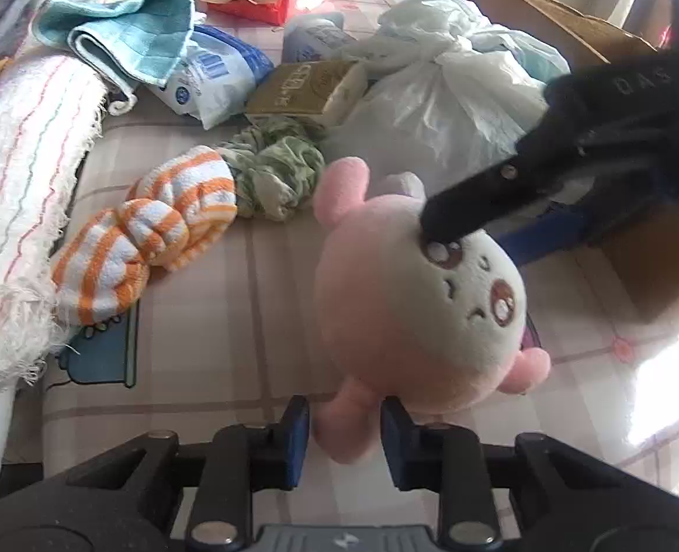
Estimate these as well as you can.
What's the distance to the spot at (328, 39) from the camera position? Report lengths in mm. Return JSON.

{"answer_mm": 314}

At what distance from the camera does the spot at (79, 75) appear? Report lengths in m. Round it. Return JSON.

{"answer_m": 0.22}

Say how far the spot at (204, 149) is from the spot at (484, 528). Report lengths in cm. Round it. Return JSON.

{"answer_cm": 21}

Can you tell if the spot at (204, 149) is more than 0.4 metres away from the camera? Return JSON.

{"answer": false}

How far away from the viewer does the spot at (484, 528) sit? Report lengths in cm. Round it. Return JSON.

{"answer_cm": 6}

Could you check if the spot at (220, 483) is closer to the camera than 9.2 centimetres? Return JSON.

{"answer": true}

